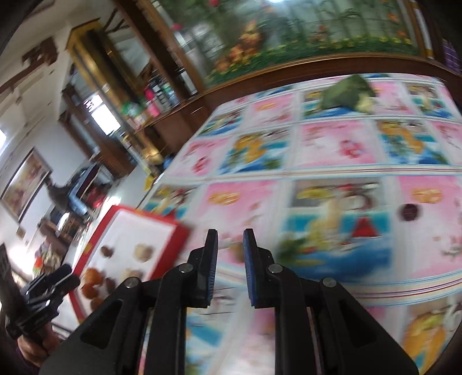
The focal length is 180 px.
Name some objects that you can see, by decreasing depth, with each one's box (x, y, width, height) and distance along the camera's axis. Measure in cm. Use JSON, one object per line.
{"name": "pink bottle", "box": [144, 88, 17, 29], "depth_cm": 155.1}
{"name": "red and white tray", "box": [69, 206, 120, 115], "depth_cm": 32.6}
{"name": "brown nut", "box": [100, 246, 14, 12], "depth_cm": 27.1}
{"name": "beige round food item", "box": [133, 243, 21, 19], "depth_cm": 23.2}
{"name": "brown nut", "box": [84, 268, 20, 17], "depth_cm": 22.3}
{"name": "brown nut", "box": [105, 278, 11, 16], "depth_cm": 21.7}
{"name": "beige round food item", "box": [121, 269, 22, 12], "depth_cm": 20.5}
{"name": "brown nut", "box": [229, 242, 16, 21], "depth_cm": 19.8}

